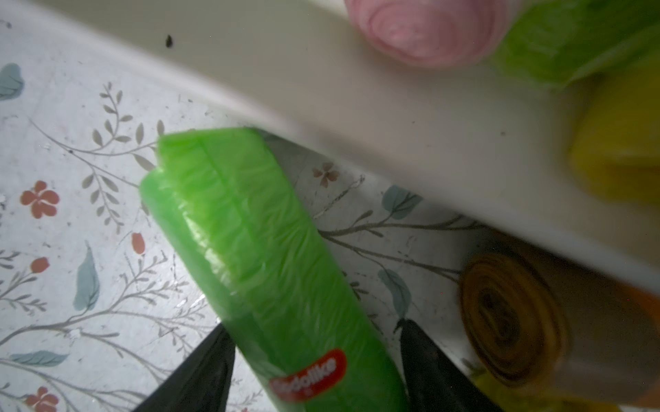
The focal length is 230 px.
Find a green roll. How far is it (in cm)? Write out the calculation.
Location: (218, 195)
Edges: (218, 315), (325, 248)
Span in pixels = sqrt((325 - 218)^2 + (315 - 248)^2) = 126 px
Physical span: about 3.8 cm
Distance from the camera = focal length * physical span / span in pixels = 230 * 3.8 / 126 = 6.9 cm
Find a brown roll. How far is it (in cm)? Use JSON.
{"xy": [562, 329], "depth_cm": 6.6}
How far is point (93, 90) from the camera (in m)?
0.102
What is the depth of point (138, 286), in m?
0.110
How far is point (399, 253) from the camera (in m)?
0.107
